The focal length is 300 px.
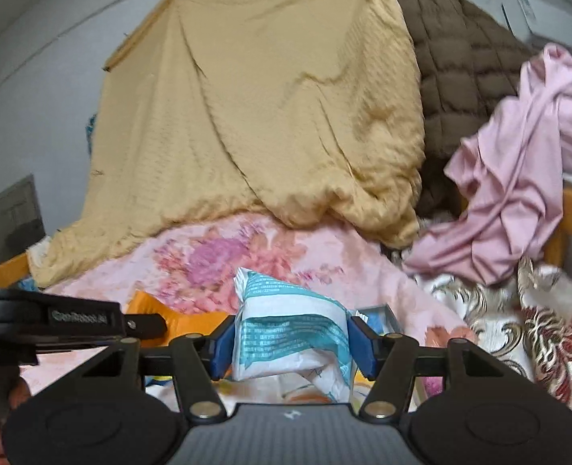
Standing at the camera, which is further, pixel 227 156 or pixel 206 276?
pixel 227 156

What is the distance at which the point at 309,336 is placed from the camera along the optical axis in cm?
12.0

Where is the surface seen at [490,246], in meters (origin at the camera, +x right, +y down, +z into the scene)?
(0.281, 0.015, 0.340)

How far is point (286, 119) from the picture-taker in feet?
2.759

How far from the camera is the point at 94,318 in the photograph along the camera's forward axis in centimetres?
11.7

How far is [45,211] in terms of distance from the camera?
48.55 inches

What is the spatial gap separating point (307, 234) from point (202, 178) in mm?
338

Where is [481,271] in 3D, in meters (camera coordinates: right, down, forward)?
(0.259, 0.048, 0.333)

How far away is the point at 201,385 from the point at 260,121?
86.2cm

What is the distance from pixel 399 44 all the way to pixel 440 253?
485 millimetres

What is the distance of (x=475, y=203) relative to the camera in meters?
0.376

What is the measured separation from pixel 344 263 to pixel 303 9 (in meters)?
0.948

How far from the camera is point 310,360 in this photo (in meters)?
0.116

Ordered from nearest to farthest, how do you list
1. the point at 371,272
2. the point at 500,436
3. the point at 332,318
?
the point at 500,436 < the point at 332,318 < the point at 371,272

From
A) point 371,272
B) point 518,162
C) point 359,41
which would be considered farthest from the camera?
point 359,41

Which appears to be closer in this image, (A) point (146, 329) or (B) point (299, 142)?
(A) point (146, 329)

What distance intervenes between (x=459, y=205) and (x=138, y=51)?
4.302 ft

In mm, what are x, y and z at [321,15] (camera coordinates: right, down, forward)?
(118, -775, 853)

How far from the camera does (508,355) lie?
0.214 metres

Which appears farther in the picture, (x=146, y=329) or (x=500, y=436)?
(x=146, y=329)

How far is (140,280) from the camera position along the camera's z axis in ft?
1.902

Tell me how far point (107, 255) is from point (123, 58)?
3.019ft

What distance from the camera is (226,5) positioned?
928mm
